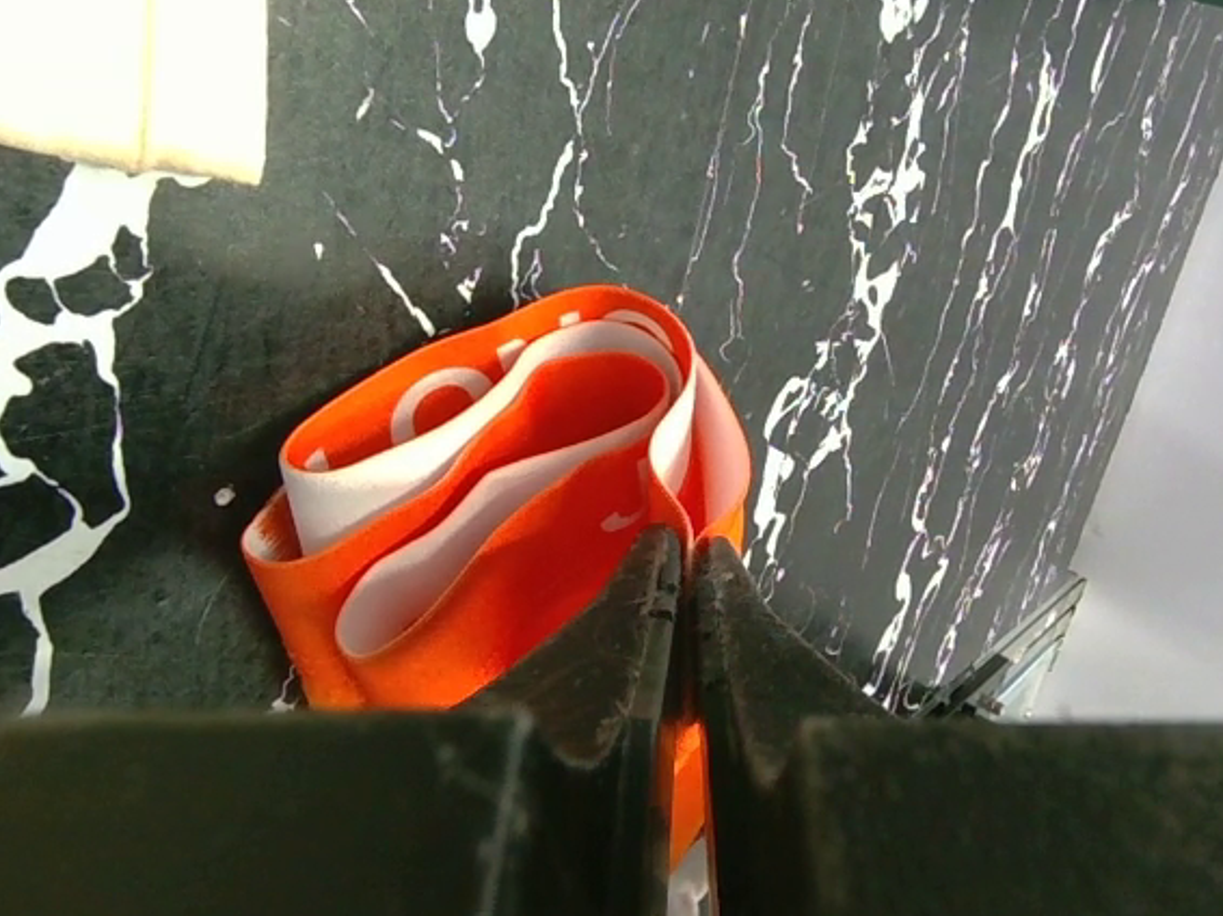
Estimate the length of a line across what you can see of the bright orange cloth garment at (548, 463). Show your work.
True span ≈ 7.7 cm
Opposite edges: (275, 617), (709, 374)
Apparent span = √((709 − 275)² + (617 − 374)²) = 497 px
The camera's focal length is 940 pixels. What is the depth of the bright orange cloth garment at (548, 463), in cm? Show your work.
Distance from the camera = focal length × true span ÷ apparent span = 940 × 7.7 ÷ 497 = 14.6 cm
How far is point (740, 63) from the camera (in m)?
0.20
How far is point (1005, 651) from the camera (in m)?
0.66
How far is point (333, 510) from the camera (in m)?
0.14
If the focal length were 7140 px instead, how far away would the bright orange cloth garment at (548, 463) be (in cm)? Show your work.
Distance from the camera = focal length × true span ÷ apparent span = 7140 × 7.7 ÷ 497 = 110.6 cm
